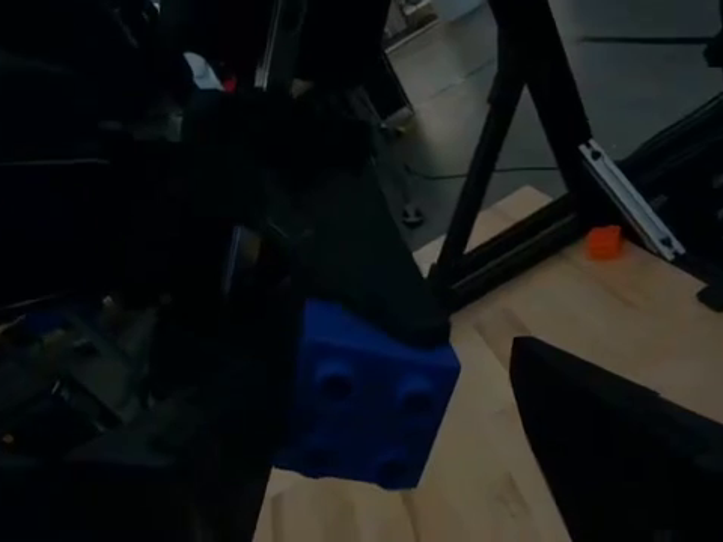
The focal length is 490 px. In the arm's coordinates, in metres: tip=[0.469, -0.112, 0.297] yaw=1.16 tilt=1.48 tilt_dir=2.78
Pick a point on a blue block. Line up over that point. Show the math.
Blue block: pixel (363, 399)
Where the gripper would land: (411, 360)
Gap right in the picture: about -0.008 m
Gap up in the picture: about -0.016 m
Picture right, in the arm's axes = (cos(yaw), sin(yaw)) = (cos(1.16), sin(1.16)) = (0.399, 0.917)
Picture up, in the arm's axes = (-sin(yaw), cos(yaw)) = (-0.917, 0.399)
Move = gap right * picture right + gap up * picture up = -0.008 * (0.399, 0.917) + (-0.016) * (-0.917, 0.399) = (0.011, -0.014) m
New position = tip + move = (0.469, -0.112) + (0.011, -0.014) = (0.480, -0.126) m
Distance to move = sqrt(0.011^2 + (-0.014)^2) = 0.018 m
Lined up already (within 0.02 m)? 0.018 < 0.02, so yes
